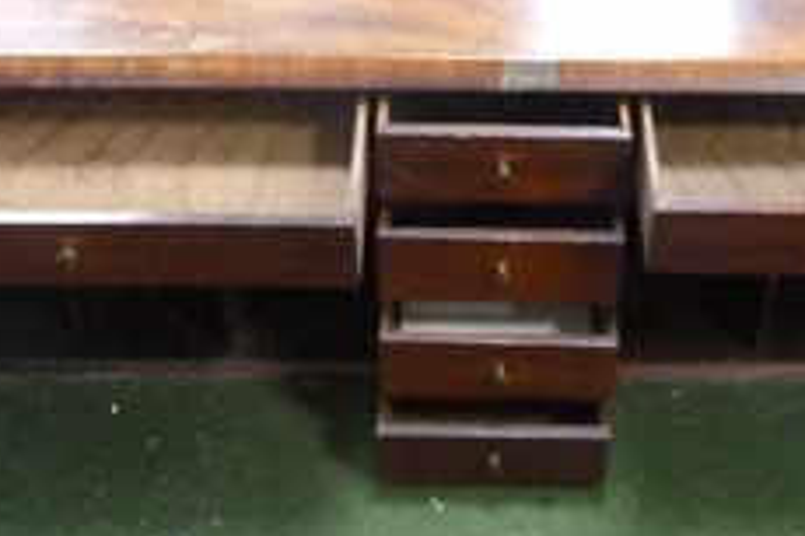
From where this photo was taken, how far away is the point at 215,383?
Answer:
The camera is separated from the point at 215,383 by 4.8 ft.
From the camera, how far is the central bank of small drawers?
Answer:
The scene depth at the central bank of small drawers is 4.2 ft.
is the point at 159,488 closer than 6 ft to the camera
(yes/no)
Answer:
yes
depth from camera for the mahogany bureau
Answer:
Along the camera's viewing axis, the mahogany bureau is 4.6 ft out.
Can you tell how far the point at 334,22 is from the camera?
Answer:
Judging by eye, the point at 334,22 is 4.2 ft from the camera.
